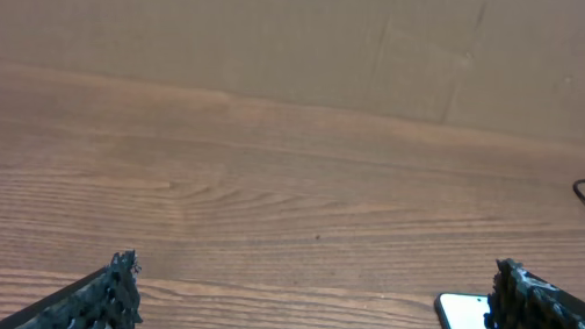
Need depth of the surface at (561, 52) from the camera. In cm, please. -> 58.6 centimetres
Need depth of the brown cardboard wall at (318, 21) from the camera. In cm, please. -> 56.0 centimetres
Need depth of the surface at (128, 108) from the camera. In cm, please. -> 51.8 centimetres
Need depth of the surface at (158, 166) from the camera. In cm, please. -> 41.9 centimetres
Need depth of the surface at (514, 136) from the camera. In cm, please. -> 64.7 centimetres
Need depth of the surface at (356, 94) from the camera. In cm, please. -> 62.0 centimetres
